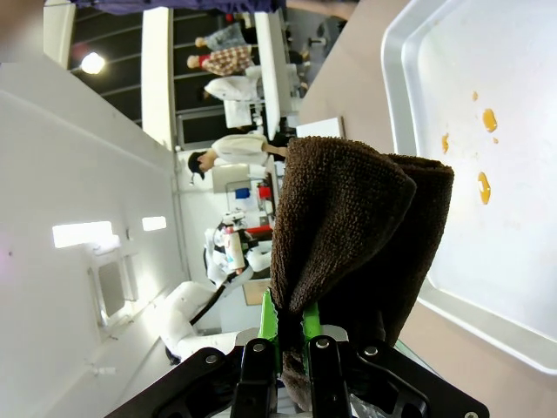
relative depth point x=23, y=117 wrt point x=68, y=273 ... -0.45 m.
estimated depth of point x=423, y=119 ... 0.36 m.
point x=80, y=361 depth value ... 1.90 m.
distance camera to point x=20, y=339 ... 1.33 m.
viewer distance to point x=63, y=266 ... 2.02 m.
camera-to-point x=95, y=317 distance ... 2.32 m.
